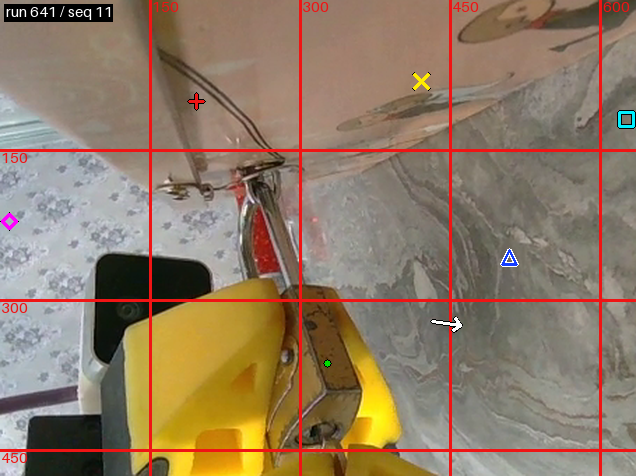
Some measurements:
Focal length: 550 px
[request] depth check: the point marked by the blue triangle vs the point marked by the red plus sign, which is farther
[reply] the point marked by the blue triangle
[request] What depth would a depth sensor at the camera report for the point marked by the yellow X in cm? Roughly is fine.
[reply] 9 cm
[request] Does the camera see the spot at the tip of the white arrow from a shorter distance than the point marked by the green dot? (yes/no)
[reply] no
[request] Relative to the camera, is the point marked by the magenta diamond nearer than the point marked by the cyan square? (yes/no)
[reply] no
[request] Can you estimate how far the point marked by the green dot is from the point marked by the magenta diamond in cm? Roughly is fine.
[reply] 80 cm
